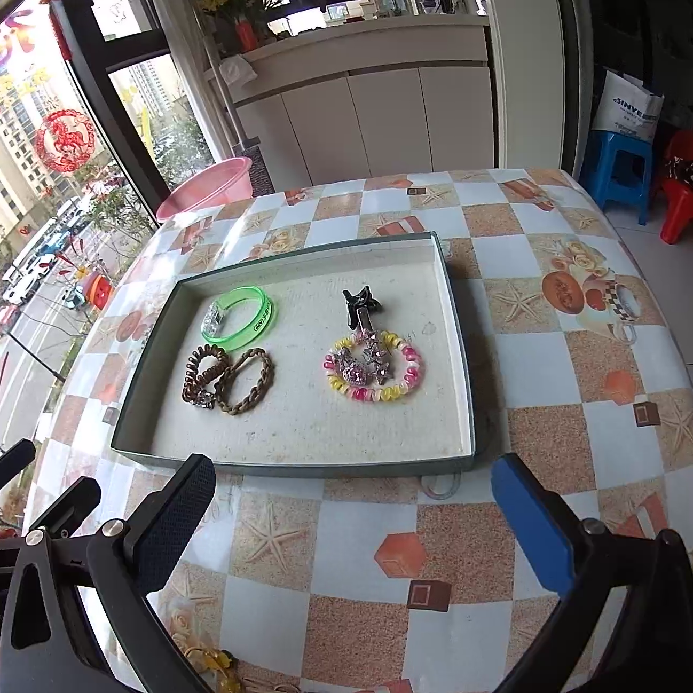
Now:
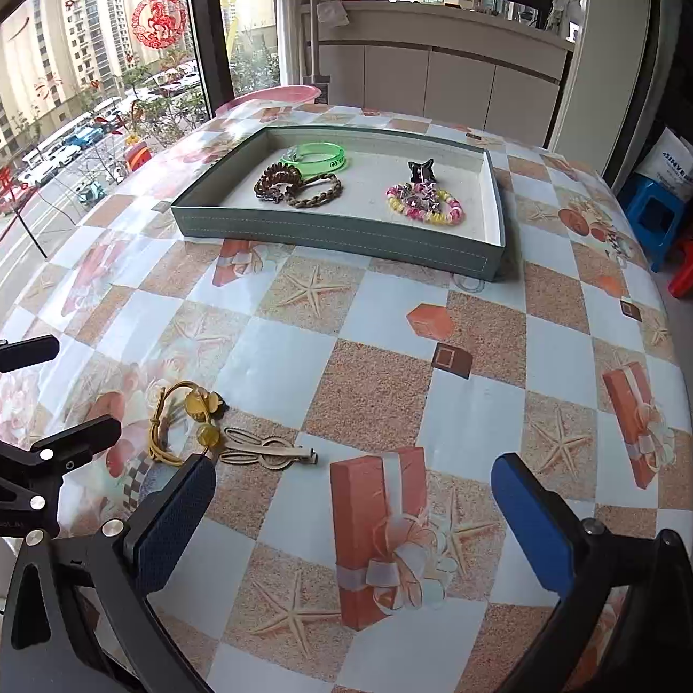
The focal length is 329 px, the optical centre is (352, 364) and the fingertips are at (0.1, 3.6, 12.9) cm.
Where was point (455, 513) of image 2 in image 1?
out of view
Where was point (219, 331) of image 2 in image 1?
[205, 590]
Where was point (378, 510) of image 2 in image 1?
out of view
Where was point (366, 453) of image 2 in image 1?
[360, 689]
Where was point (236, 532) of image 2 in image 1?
out of view
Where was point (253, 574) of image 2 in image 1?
out of view
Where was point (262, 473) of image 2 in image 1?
out of view
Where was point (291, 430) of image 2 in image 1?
[294, 677]
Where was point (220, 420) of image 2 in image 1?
[236, 670]
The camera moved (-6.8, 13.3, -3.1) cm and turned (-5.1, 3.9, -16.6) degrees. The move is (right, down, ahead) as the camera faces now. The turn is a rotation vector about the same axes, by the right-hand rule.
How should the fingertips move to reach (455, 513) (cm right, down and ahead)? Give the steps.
In image 1: out of view, so can't triangulate
Estimated depth ≈ 15.5 cm
Right of the camera ≈ 5.5 cm
Down from the camera ≈ 7.9 cm
From the fingertips = (right, down, depth) − fingertips = (5.5, 7.9, 15.5) − (0.1, 3.6, 12.9) = (5.4, 4.3, 2.6) cm
Would closing now pinch that exact spot? no
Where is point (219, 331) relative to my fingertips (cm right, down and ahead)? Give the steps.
In image 1: (205, 590)
Lens distortion: too large to triangulate
Estimated depth ≈ 21.6 cm
Right of the camera ≈ -9.3 cm
Down from the camera ≈ -2.3 cm
From the fingertips = (right, down, depth) − fingertips = (-9.3, -2.3, 21.6) − (0.1, 3.6, 12.9) = (-9.4, -5.9, 8.7) cm
Would closing now pinch that exact spot? no
